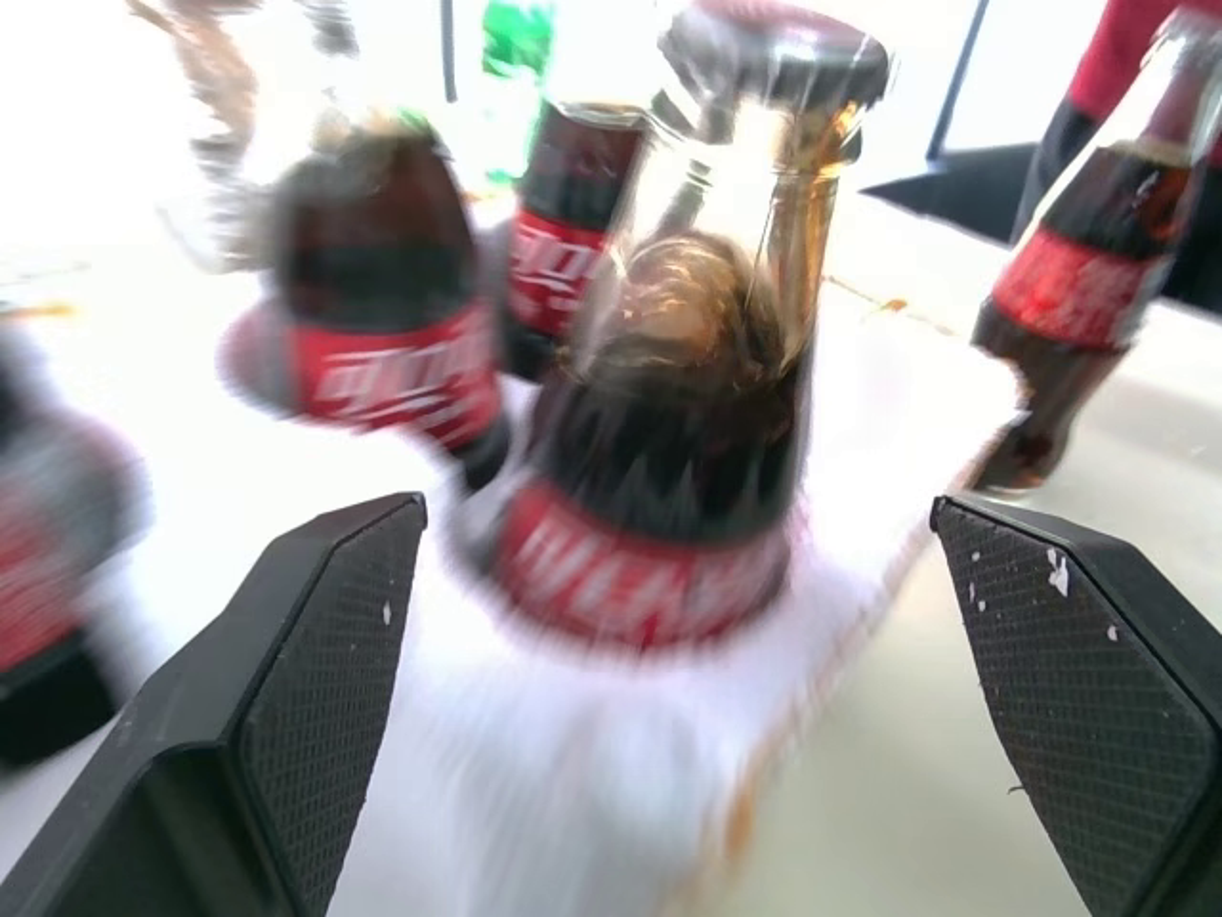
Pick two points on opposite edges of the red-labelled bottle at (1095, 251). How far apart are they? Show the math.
Physical span: about 5.2 cm
Opposite edges: (1035, 217), (1159, 288)
Apparent span = sqrt((1159 - 1035)^2 + (288 - 217)^2) = 143 px
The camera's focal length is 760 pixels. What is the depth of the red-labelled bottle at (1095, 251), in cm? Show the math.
Depth = focal length * physical span / apparent span = 760 * 5.2 / 143 = 27.6 cm
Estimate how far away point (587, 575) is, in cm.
14.5
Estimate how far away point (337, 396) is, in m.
0.184
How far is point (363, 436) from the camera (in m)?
0.183
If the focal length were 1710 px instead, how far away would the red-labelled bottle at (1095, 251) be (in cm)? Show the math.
Depth = focal length * physical span / apparent span = 1710 * 5.2 / 143 = 62.2 cm
